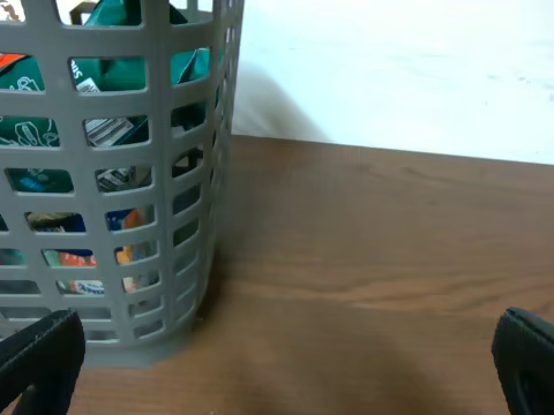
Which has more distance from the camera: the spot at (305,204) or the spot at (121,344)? the spot at (305,204)
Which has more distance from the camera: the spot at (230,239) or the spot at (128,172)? the spot at (230,239)
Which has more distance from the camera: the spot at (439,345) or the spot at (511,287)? the spot at (511,287)
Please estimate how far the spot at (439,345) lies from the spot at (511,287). 12.0 cm
